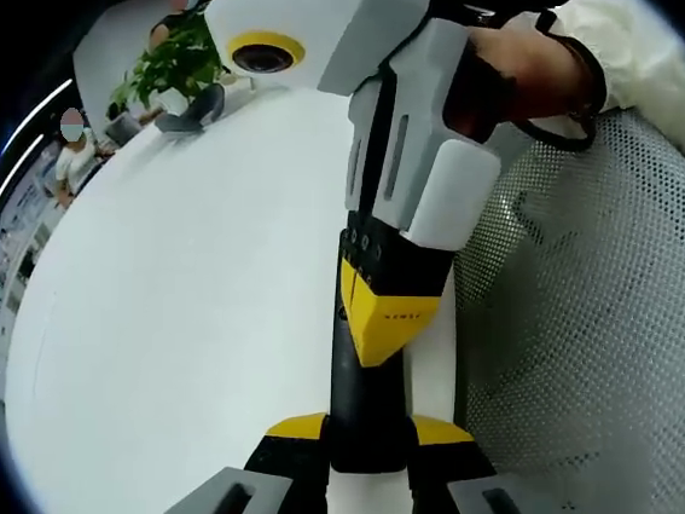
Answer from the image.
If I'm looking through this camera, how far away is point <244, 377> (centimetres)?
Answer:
13.6 cm
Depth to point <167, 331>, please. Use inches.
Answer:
6.3 in
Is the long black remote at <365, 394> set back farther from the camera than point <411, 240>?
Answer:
yep
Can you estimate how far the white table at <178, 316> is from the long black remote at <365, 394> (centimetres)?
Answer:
15.7 cm
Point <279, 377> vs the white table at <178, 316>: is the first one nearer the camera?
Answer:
yep
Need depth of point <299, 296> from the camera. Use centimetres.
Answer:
16.7 cm
